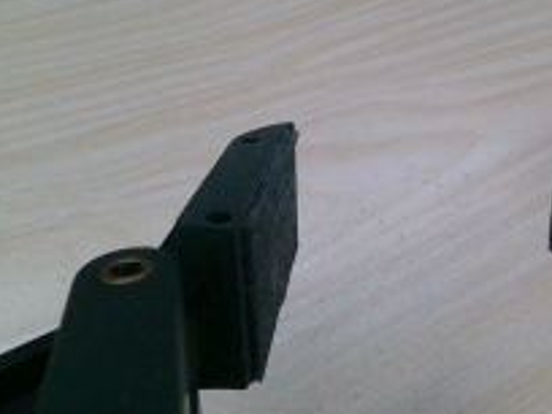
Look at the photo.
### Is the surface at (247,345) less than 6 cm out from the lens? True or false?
false

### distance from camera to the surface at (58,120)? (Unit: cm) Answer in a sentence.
The estimated depth of the surface at (58,120) from the camera is 19.8 cm.

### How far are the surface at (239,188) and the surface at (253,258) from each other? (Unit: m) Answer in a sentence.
As the crow flies, the surface at (239,188) to the surface at (253,258) is 0.012 m.

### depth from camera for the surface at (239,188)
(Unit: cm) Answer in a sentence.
Measured from the camera, the surface at (239,188) is 8.8 cm away.

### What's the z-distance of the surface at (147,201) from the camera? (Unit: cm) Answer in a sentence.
The surface at (147,201) is at a depth of 18.0 cm.

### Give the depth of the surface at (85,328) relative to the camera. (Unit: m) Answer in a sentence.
Along the camera's viewing axis, the surface at (85,328) is 0.067 m out.

